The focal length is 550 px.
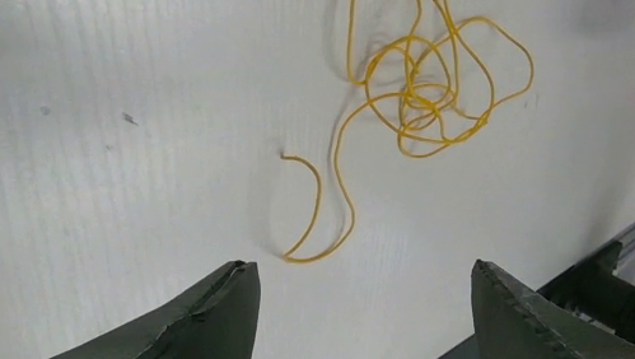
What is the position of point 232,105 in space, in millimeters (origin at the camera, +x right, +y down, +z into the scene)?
(-36, -32, 247)

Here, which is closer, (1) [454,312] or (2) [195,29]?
(2) [195,29]

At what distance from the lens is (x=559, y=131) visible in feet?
1.517

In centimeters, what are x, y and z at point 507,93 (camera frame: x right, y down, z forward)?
(13.5, -6.1, 38.4)

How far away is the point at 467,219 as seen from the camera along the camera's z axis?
418mm

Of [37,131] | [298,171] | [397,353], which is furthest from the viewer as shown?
[397,353]

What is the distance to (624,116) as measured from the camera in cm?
54.8

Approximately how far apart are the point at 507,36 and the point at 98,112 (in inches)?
10.24

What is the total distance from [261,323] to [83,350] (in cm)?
23.3

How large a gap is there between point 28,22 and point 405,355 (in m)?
0.359

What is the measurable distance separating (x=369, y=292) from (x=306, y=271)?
2.71 inches

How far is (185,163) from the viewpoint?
243 mm

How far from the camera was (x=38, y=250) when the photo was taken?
0.218 meters

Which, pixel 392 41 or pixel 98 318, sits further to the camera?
pixel 392 41

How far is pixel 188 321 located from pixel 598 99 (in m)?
0.492

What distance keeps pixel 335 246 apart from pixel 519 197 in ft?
0.703

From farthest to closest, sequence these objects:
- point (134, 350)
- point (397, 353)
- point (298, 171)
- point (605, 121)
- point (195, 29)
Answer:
1. point (605, 121)
2. point (397, 353)
3. point (298, 171)
4. point (195, 29)
5. point (134, 350)

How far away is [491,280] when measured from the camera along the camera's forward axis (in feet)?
0.399

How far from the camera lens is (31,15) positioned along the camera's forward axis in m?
0.187

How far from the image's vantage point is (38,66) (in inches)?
7.65

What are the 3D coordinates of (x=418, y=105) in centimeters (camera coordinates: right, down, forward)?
(6.0, -4.4, 32.6)

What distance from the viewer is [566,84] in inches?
17.29
